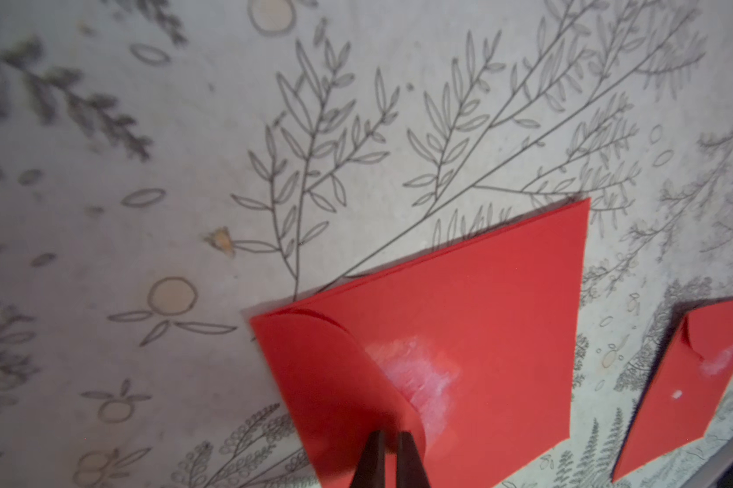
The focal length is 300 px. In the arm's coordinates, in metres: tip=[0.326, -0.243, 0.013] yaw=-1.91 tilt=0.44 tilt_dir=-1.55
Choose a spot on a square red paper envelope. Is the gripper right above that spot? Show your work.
Square red paper envelope: pixel (458, 327)
Where the gripper would land: (395, 438)
Gap right in the image ≈ 0.021 m
Gap up in the image ≈ 0.034 m
Image right, in the arm's axes = (cos(yaw), sin(yaw)) = (cos(-1.91), sin(-1.91)) = (-0.333, -0.943)
Image up, in the arm's axes = (-sin(yaw), cos(yaw)) = (0.943, -0.333)
Move = gap right × image right + gap up × image up = 0.021 × (-0.333, -0.943) + 0.034 × (0.943, -0.333) = (0.025, -0.031) m
Goal = tip + move = (0.326, -0.243) + (0.025, -0.031) = (0.351, -0.274) m
Length of the move = √(0.025² + (-0.031)²) = 0.040 m
Lined up (within 0.02 m)? 0.040 ≥ 0.02, so no
